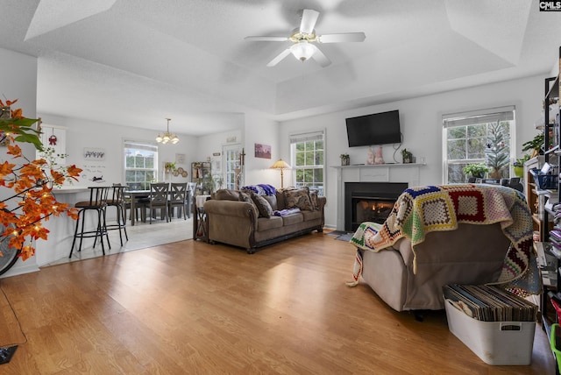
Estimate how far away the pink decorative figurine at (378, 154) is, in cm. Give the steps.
Endpoints: (378, 146), (380, 164)
Actual span ≈ 33.0 cm
Span in the image = √((380 − 378)² + (164 − 146)²) = 18 px
Focal length ≈ 260 px
Depth = focal length × actual span / span in the image = 260 × 33.0 / 18 = 476.7 cm
